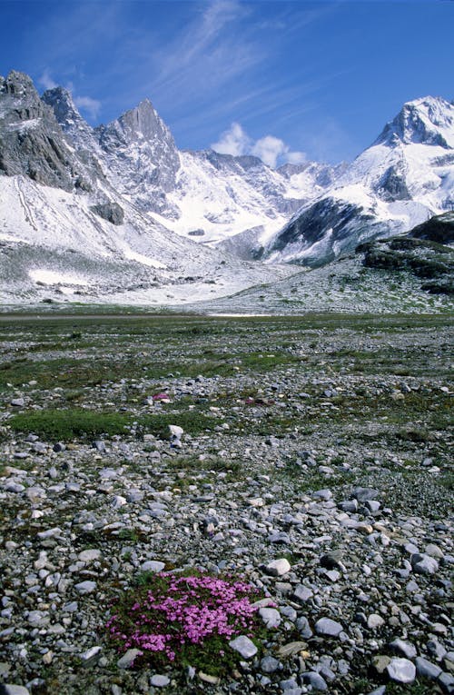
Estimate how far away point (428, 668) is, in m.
5.152
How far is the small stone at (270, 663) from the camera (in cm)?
522.7
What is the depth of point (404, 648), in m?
5.418
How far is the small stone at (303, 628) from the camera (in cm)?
577.3
